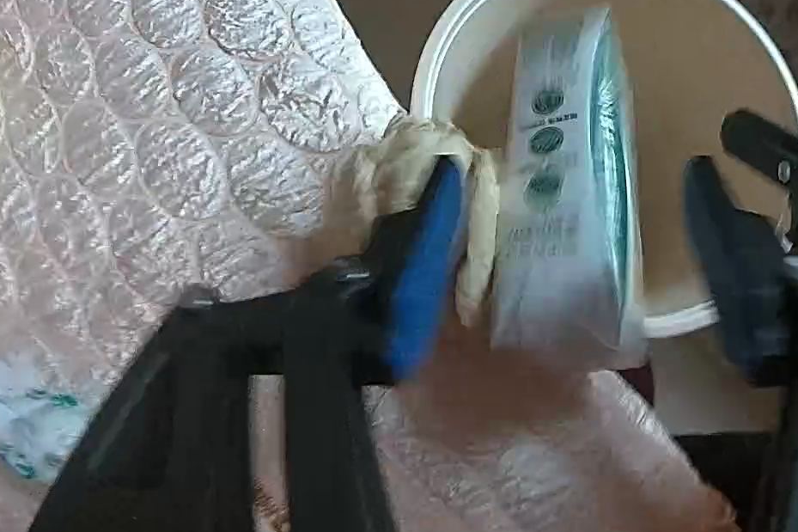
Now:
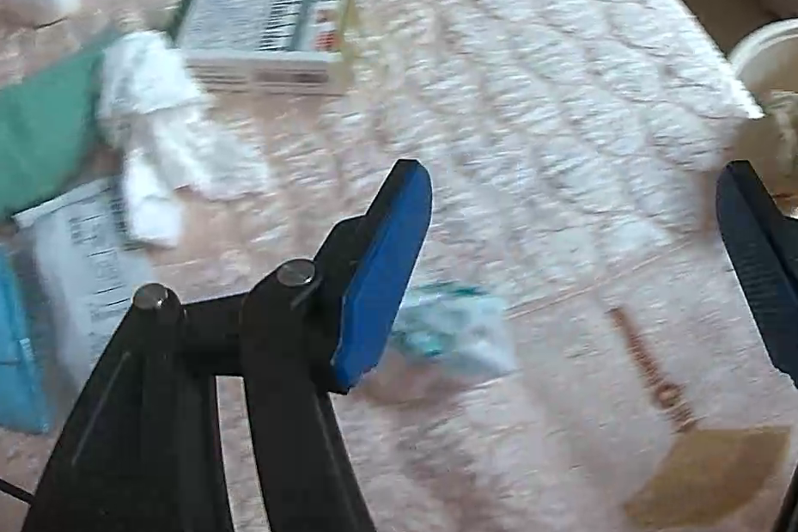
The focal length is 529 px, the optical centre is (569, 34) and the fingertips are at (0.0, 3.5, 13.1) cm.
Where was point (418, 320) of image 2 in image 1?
[14, 437]
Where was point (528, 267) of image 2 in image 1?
[112, 371]
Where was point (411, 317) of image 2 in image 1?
[9, 433]
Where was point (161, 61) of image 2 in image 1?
out of view
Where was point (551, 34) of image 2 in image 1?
[140, 46]
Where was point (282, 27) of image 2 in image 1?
out of view
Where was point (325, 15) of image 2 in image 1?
out of view
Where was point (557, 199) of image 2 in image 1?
[130, 285]
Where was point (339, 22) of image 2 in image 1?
out of view
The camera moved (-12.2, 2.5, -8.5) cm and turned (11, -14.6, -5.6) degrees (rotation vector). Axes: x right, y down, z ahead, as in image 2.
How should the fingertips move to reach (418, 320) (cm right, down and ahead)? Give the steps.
Match in image 1: (14, 437)
Lens distortion: too large to triangulate
Depth by eye ≈ 15.3 cm
Right of the camera ≈ -5.0 cm
Down from the camera ≈ 9.5 cm
Offset = (right, down, depth) − fingertips = (-5.0, 9.5, 15.3) − (0.0, 3.5, 13.1) = (-5.0, 6.0, 2.2) cm
Would closing now pinch that exact spot? no
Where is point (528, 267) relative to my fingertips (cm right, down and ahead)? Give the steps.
Match in image 1: (112, 371)
Lens distortion: too large to triangulate
Depth by eye ≈ 20.0 cm
Right of the camera ≈ -1.6 cm
Down from the camera ≈ 9.5 cm
Offset = (right, down, depth) − fingertips = (-1.6, 9.5, 20.0) − (0.0, 3.5, 13.1) = (-1.6, 6.0, 6.9) cm
Would closing now pinch that exact spot? no
